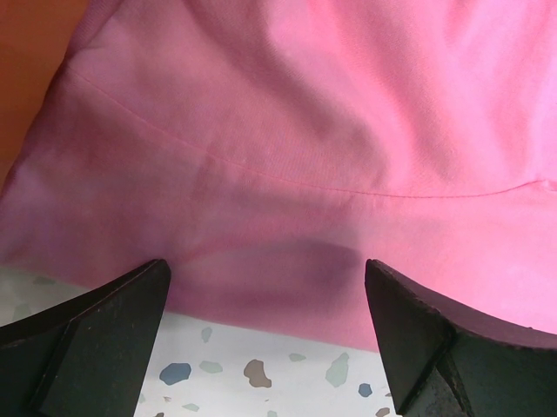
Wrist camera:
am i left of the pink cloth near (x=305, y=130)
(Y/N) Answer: Y
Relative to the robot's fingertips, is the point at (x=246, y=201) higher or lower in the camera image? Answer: higher
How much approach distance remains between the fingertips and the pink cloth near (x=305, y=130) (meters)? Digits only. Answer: 0.042
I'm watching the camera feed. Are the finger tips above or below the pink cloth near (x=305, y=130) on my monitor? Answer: below
